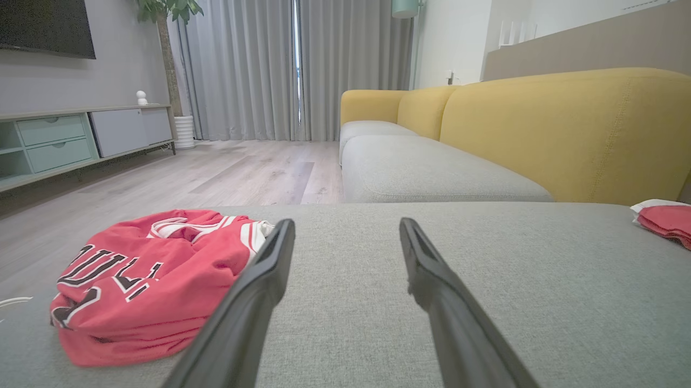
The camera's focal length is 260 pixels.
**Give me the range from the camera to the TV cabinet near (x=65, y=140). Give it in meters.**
Approx. 1.534 meters.

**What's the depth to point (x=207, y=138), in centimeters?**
Approx. 366.2 centimeters.

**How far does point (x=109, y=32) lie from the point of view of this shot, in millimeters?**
Approx. 2173 millimeters.

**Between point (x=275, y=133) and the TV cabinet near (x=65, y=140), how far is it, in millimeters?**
Approx. 2366 millimeters.

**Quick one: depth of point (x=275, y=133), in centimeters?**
Approx. 369.5 centimeters.

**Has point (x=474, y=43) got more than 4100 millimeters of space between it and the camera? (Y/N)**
N.

